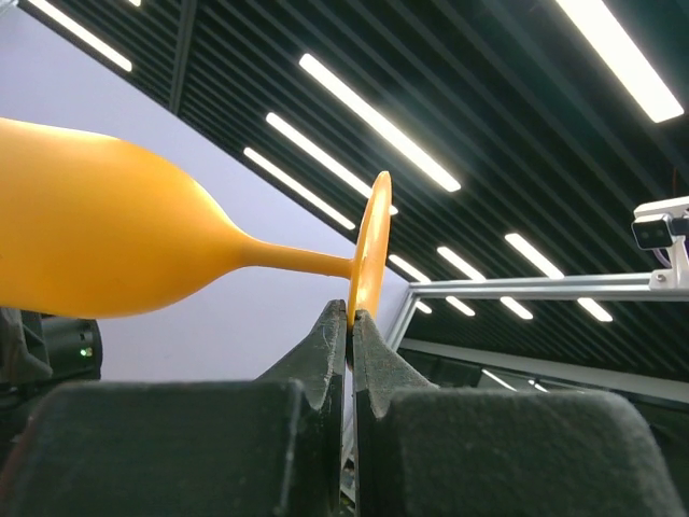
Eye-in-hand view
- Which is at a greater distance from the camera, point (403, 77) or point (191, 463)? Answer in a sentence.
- Comparing point (191, 463) and point (403, 77), the more distant object is point (403, 77).
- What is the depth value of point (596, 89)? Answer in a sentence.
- The estimated depth of point (596, 89) from the camera is 1.7 meters.
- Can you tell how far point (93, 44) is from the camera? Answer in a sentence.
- Point (93, 44) appears at a camera distance of 2.9 meters.
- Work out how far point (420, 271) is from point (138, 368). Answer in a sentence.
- A string stretched from point (420, 271) to point (138, 368) would measure 3.4 meters.
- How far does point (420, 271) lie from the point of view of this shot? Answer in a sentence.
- The depth of point (420, 271) is 4.0 meters.
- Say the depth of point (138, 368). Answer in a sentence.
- The distance from the camera to point (138, 368) is 0.8 meters.
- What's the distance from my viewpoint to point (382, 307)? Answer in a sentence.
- The camera is separated from point (382, 307) by 1.0 meters.
